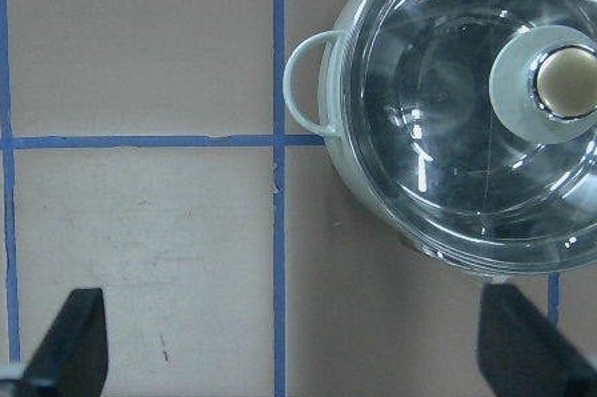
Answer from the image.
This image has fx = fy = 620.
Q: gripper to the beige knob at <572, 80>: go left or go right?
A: Right.
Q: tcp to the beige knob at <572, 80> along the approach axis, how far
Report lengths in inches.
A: About 7.4 in.
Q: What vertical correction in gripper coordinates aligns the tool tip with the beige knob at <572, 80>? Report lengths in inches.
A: 1.6 in up.
